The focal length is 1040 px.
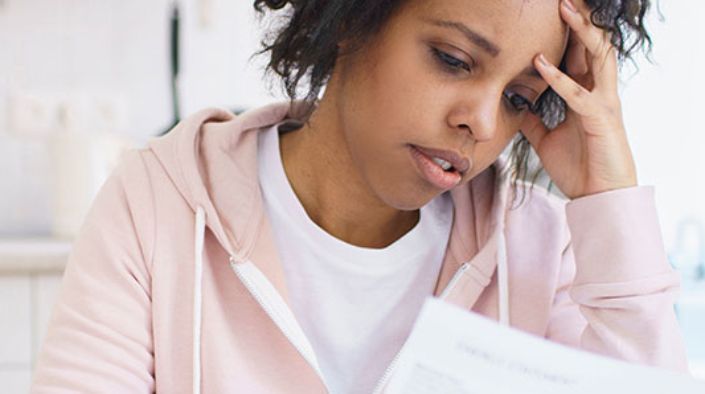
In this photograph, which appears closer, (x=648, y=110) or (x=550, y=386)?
(x=550, y=386)

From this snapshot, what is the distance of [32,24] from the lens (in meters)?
2.57

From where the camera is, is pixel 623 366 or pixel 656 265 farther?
pixel 656 265

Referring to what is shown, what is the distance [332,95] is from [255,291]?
0.24 m

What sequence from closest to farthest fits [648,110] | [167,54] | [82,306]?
[82,306] < [648,110] < [167,54]

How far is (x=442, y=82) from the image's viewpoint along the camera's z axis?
0.93 m

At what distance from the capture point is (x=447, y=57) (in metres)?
0.93

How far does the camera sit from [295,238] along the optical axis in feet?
3.49

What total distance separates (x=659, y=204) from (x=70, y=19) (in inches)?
58.3

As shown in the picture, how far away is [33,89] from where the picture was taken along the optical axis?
8.43ft

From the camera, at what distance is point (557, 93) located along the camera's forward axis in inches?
39.9

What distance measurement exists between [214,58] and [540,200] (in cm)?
169

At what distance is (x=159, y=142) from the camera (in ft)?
3.45

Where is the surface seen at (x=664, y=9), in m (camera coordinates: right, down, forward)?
(0.63, -0.38, 2.16)

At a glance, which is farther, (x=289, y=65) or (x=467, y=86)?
(x=289, y=65)

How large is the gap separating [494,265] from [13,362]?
1.28m

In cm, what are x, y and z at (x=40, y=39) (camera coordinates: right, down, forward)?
(-78, -40, 257)

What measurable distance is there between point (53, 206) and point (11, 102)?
1.11 ft

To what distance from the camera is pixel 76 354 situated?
0.88 m

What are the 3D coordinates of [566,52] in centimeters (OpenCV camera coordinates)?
(21, -14, 105)

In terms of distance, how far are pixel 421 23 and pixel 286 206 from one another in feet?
0.82

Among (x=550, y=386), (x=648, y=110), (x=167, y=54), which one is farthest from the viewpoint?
(x=167, y=54)

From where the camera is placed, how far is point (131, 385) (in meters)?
0.91
